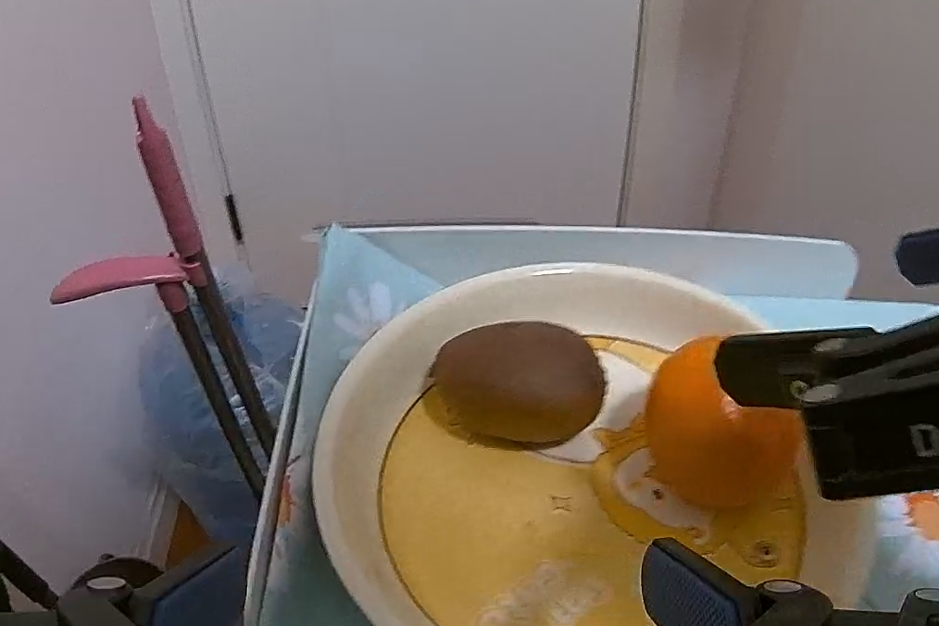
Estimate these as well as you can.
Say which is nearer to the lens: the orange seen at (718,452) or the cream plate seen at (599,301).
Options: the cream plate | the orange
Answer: the orange
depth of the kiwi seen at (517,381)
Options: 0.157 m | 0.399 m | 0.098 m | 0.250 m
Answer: 0.250 m
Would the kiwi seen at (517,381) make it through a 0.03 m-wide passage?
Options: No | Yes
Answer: No
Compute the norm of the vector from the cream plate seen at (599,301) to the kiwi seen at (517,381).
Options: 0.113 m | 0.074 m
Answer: 0.074 m
